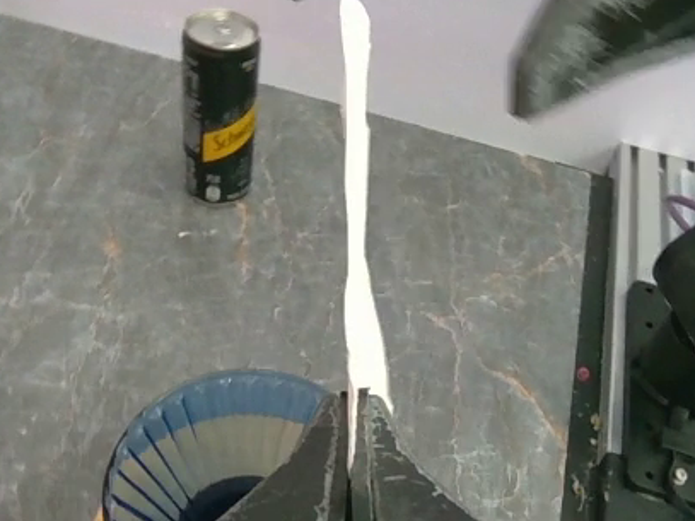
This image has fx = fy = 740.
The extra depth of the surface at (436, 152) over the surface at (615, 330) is 14.4 centimeters.
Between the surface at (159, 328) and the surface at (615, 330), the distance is 35.1 centimeters.
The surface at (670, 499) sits 47.4 centimeters from the camera.
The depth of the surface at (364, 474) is 9.7 centimeters.
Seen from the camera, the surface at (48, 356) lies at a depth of 50.3 centimeters.
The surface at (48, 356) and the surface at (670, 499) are 43.0 centimeters apart.
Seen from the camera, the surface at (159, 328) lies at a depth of 53.0 centimeters.
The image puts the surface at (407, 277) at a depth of 59.9 centimeters.
